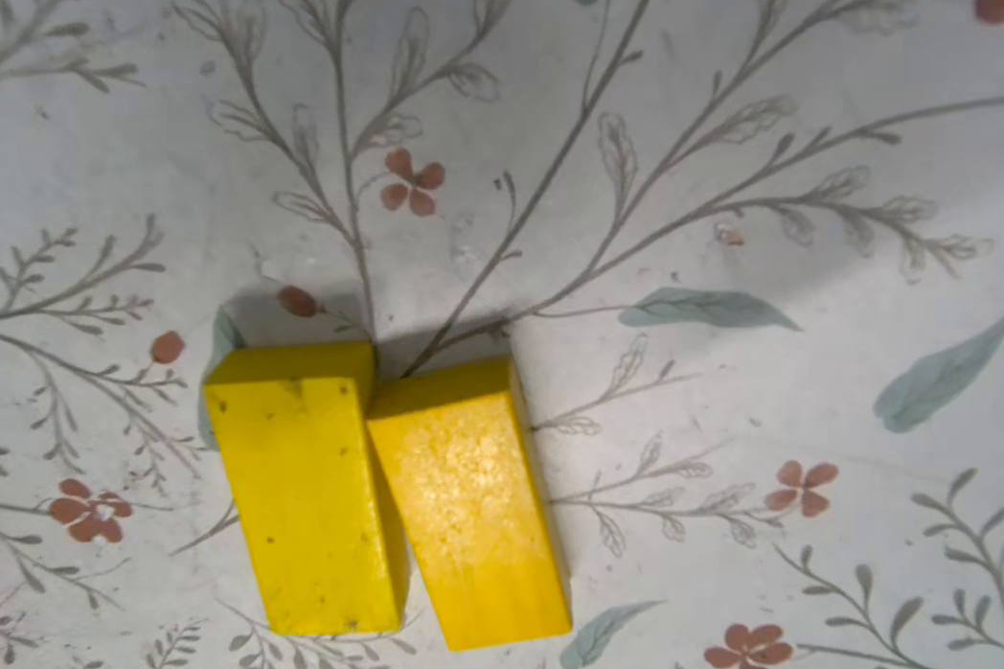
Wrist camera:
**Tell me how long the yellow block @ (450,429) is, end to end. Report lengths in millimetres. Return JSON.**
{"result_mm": 60}

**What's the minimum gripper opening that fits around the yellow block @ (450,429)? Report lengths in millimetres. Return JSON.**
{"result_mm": 29}

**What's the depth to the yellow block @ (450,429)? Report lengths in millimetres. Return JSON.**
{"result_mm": 125}

